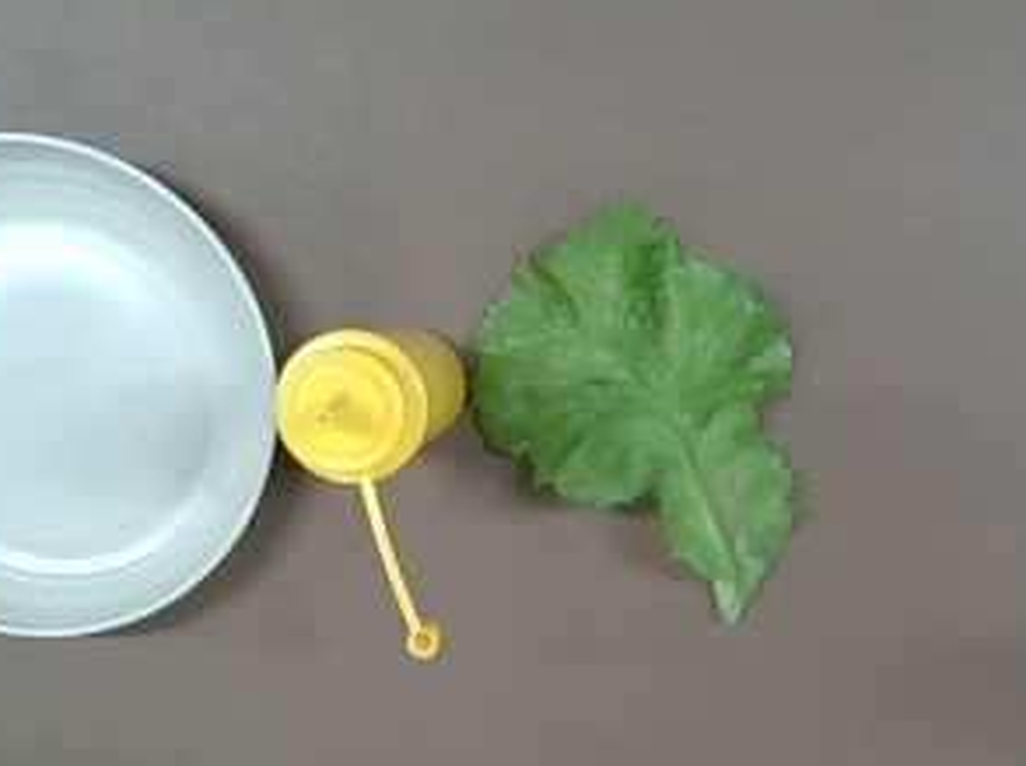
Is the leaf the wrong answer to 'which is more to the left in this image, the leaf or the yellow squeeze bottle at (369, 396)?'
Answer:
Yes
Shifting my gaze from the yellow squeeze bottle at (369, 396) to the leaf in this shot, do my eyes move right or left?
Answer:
Right
